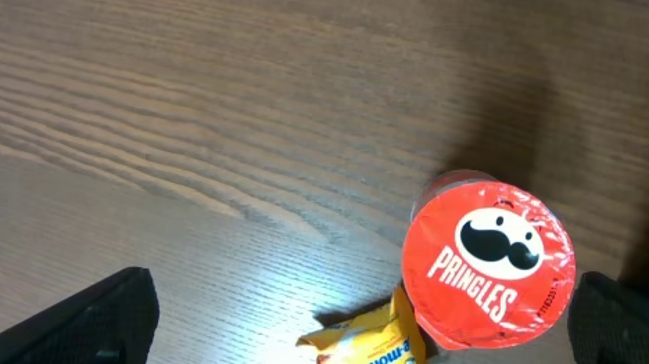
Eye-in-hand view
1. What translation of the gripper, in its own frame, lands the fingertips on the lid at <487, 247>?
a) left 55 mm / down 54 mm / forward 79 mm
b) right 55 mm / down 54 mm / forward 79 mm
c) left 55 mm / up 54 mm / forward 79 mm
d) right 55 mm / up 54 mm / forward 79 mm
b
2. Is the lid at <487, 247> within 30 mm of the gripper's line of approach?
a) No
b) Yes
a
